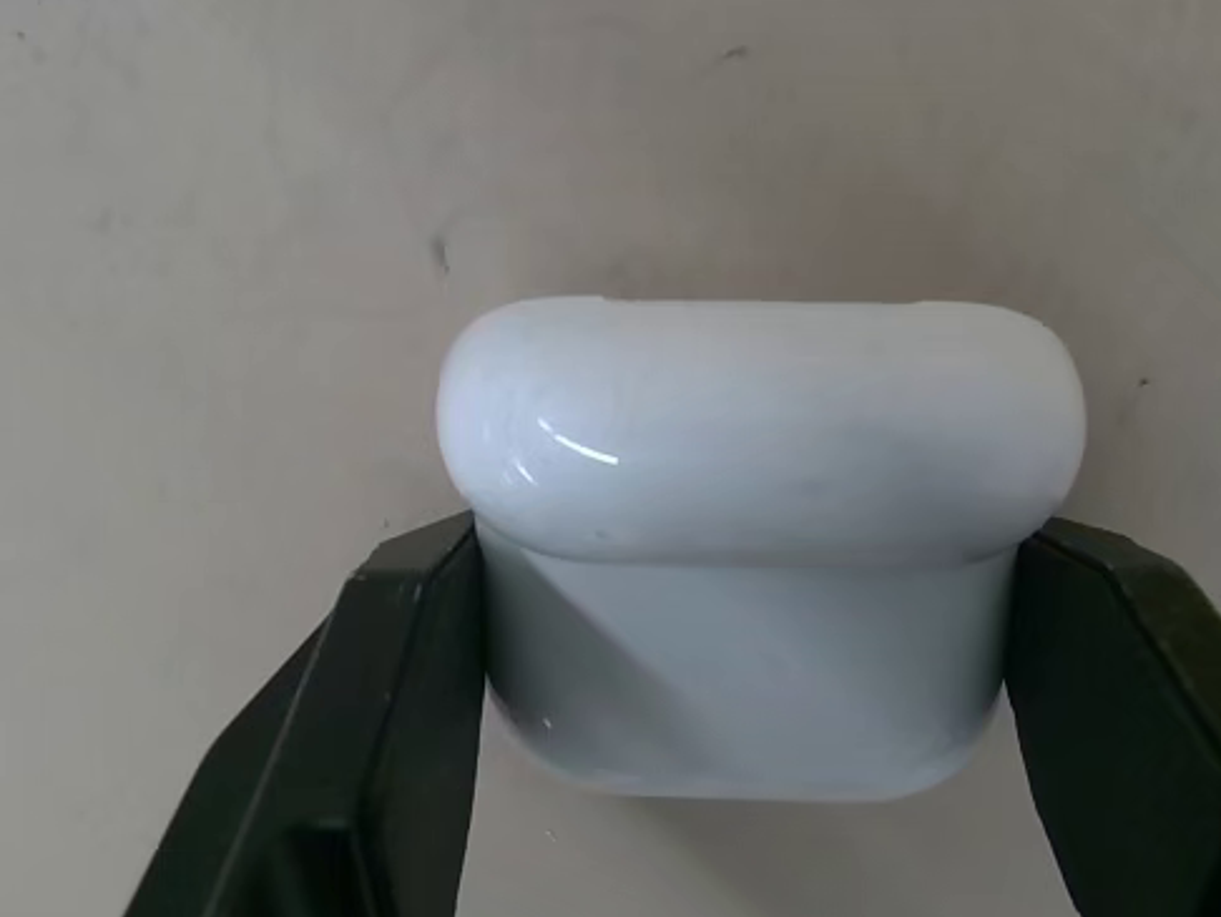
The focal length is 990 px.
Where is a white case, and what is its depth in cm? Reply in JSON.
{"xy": [762, 536], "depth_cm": 7.8}
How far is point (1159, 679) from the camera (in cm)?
6.7
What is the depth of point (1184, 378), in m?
0.097
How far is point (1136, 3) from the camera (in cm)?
9.0
